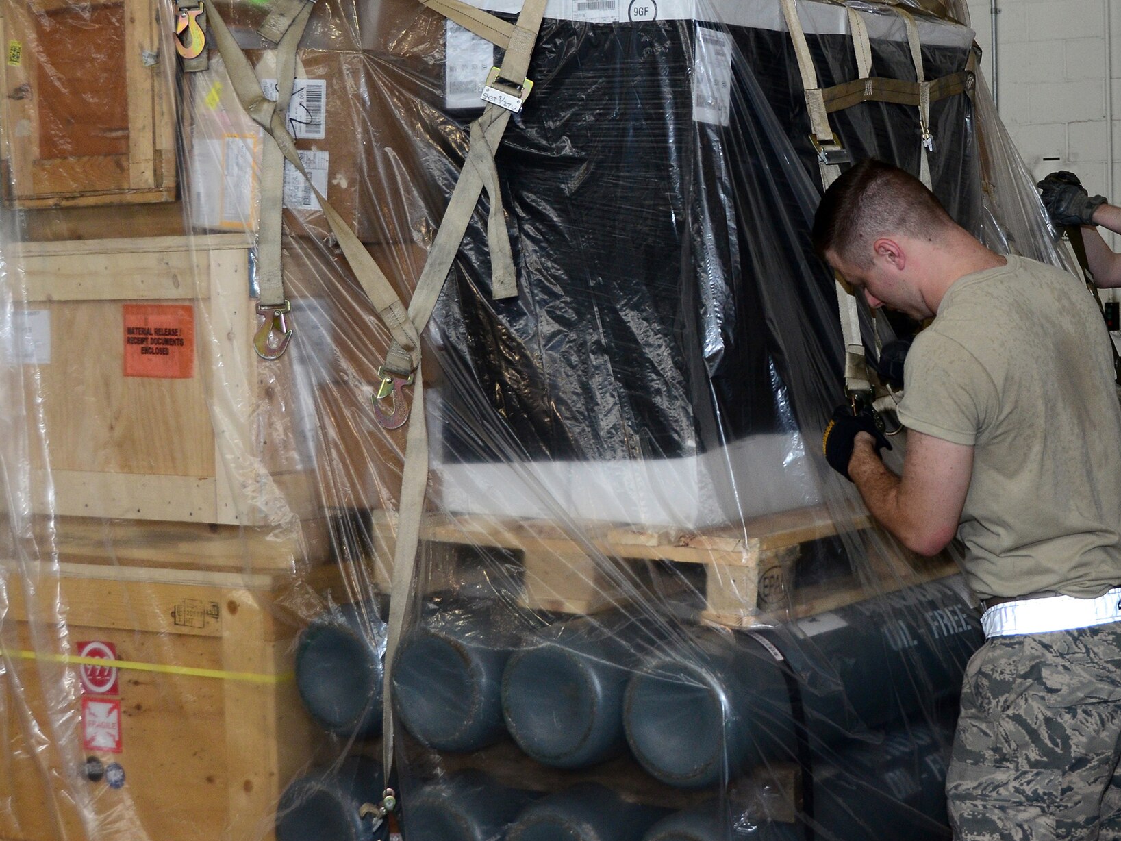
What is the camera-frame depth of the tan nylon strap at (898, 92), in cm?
270.5
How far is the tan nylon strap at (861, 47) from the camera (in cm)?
262.9
